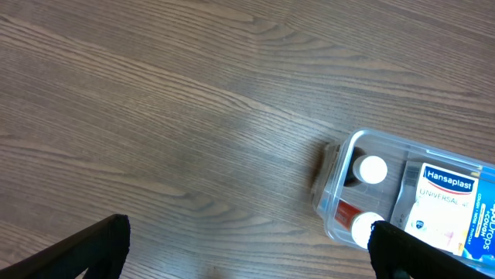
Lining my fingers up with the container at (375, 198) takes a sideways move of 19.2cm to the right.
Lining my fingers up with the white cap at (370, 170) takes a sideways move of 12.7cm to the right.
Measured along the approach axis, the fingertips are short of the container at (375, 198) by 23.0cm.
Projected onto the approach axis, the distance from the fingertips to the white cap at (370, 170) comes to 15.0cm.
